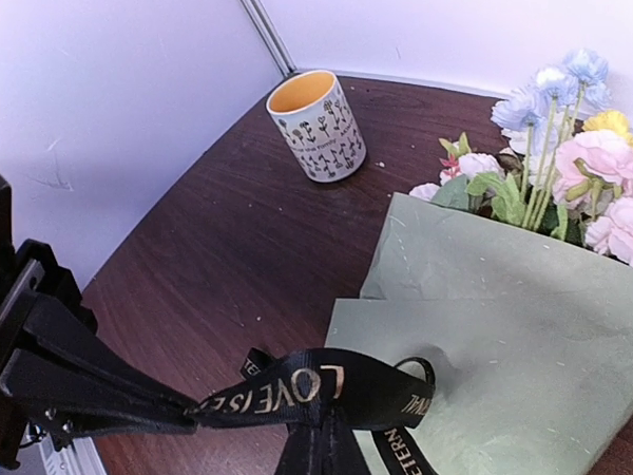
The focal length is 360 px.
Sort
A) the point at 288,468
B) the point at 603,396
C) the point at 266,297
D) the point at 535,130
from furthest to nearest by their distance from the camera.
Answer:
the point at 266,297 → the point at 535,130 → the point at 603,396 → the point at 288,468

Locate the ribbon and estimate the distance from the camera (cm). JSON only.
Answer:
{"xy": [290, 384], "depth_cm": 9.2}

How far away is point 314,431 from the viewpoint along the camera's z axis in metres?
0.080

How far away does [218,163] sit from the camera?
60.6 cm

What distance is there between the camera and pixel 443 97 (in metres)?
0.473

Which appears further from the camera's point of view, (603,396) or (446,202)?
(446,202)

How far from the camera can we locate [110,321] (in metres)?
0.481

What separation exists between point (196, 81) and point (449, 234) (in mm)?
592

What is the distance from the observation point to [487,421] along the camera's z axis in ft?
0.610

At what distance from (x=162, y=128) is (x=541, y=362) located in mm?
691

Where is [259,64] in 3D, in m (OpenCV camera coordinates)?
(-0.128, -0.382, 0.725)

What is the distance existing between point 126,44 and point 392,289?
23.80 inches

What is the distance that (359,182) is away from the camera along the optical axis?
43.8 centimetres

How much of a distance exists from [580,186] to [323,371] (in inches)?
9.91

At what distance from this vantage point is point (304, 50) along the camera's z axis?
2.247 feet

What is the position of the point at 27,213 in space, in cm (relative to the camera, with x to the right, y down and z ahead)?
(-52.0, -4.0, 49.8)

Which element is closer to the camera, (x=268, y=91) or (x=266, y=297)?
(x=266, y=297)

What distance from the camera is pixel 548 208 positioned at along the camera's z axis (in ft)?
0.844
